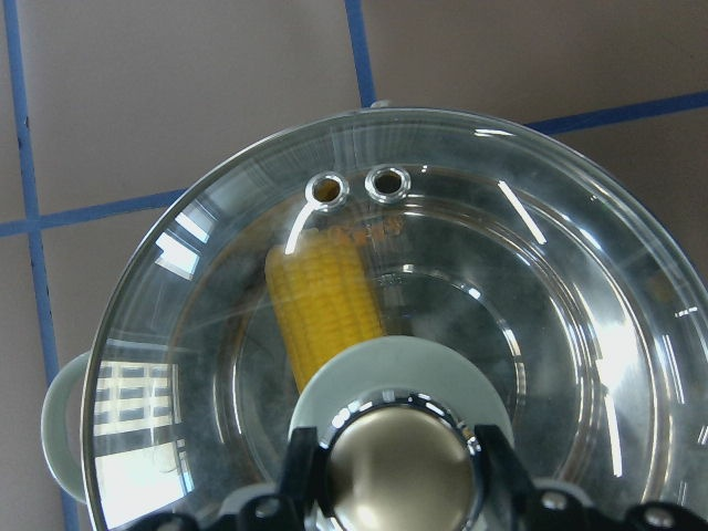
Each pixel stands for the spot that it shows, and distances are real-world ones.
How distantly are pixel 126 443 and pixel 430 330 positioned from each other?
0.158 meters

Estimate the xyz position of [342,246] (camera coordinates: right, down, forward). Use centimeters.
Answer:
(-0.9, -0.8, 25.3)

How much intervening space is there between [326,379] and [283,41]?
262mm

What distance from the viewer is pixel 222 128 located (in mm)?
347

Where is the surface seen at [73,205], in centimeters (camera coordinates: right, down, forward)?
(-19.9, -3.9, 35.3)

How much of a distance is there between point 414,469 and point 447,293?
14.9 centimetres

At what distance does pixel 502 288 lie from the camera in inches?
10.47

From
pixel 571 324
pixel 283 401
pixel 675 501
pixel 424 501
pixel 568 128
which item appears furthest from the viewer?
pixel 568 128

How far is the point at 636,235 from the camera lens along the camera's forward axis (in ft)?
0.658

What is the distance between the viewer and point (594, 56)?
1.075 feet

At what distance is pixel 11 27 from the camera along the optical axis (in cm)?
36.5

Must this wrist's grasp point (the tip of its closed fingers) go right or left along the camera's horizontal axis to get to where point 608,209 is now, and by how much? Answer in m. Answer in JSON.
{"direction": "right", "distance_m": 0.088}

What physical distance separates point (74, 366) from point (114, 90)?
0.697 ft

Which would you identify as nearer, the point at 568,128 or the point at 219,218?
the point at 219,218

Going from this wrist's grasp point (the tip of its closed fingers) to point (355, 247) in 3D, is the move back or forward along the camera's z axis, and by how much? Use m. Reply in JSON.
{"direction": "forward", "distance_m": 0.096}

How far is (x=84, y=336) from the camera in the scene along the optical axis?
1.138ft

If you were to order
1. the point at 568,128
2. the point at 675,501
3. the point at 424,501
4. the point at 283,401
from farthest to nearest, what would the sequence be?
the point at 568,128, the point at 283,401, the point at 675,501, the point at 424,501

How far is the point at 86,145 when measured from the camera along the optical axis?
0.355 metres

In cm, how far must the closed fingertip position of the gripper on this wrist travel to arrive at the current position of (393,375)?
2.4

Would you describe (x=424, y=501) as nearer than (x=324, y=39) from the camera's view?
Yes

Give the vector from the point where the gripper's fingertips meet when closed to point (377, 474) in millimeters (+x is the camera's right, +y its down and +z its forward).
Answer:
(-6, -4, -23)

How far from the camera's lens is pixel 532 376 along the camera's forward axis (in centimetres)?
26.6

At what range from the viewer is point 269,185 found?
22.5cm

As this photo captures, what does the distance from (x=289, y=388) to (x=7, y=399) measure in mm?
220

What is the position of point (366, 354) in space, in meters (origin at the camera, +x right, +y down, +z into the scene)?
(0.002, 0.031, 0.171)

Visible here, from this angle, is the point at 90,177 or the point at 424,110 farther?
the point at 90,177

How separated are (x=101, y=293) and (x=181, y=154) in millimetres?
110
